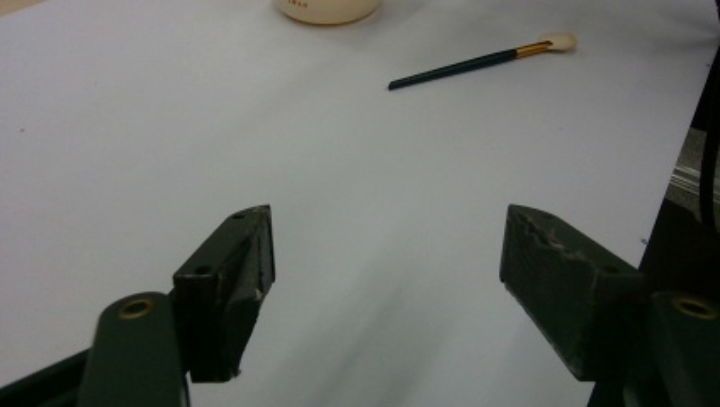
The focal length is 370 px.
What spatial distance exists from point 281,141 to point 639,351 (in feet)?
0.658

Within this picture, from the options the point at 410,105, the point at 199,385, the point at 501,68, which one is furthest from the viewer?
the point at 501,68

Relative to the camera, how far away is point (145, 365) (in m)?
0.053

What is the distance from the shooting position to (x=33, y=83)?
0.252 meters

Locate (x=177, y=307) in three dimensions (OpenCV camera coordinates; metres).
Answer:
(-0.034, 0.019, 0.068)

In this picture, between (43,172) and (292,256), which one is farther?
(43,172)

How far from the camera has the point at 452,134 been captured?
23.6cm

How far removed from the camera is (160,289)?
166mm

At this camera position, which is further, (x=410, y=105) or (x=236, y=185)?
(x=410, y=105)

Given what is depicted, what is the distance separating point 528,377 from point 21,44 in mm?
400

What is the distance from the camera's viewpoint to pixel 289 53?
11.25 inches

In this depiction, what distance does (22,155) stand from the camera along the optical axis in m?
0.211

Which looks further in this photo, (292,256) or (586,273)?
(292,256)

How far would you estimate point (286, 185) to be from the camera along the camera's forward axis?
20.6 cm

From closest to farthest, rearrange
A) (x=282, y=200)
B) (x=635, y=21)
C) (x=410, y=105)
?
(x=282, y=200) < (x=410, y=105) < (x=635, y=21)

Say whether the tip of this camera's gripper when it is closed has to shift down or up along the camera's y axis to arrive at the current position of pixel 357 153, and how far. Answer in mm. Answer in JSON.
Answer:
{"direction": "up", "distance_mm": 38}

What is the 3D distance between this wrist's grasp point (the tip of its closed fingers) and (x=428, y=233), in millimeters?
82

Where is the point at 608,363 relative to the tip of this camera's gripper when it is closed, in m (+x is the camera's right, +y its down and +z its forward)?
(0.037, 0.023, -0.045)

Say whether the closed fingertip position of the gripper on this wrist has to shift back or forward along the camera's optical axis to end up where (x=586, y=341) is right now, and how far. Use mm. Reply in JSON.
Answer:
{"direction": "back", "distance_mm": 44}

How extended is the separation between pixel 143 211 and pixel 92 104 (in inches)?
4.19

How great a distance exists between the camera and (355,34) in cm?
30.6

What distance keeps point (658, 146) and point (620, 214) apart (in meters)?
0.073

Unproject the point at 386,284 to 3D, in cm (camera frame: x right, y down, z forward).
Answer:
(1.2, 3.8, 17.2)

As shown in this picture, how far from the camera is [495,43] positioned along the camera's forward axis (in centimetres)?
30.6

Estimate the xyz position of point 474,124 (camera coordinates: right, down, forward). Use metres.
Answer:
(0.076, -0.052, 0.243)

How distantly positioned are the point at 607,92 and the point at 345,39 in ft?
0.668

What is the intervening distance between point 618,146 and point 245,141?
0.237 meters
